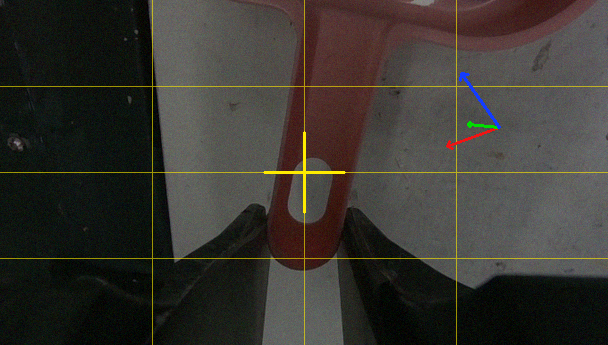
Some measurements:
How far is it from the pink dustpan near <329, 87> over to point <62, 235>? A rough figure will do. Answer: 8 inches
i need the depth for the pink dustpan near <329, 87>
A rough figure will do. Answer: 5 inches
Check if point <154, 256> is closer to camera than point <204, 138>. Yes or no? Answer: No
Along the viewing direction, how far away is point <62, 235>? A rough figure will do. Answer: 10 inches
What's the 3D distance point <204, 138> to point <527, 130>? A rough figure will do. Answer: 6 inches
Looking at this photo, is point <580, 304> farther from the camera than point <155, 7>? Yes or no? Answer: No
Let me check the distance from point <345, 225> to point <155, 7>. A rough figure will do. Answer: 5 inches
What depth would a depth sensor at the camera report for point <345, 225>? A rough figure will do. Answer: 5 inches
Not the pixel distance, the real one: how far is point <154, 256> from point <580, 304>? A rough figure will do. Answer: 9 inches
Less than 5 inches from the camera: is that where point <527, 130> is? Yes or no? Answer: No
